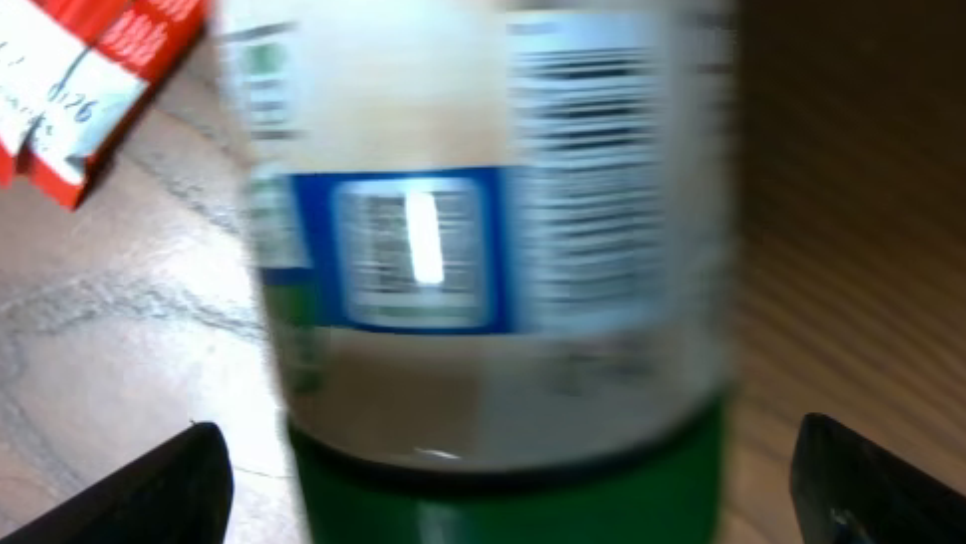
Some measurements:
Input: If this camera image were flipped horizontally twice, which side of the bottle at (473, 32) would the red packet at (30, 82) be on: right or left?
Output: left
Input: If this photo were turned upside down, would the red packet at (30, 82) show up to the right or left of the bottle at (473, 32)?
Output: right
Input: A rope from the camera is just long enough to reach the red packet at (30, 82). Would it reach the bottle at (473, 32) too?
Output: yes
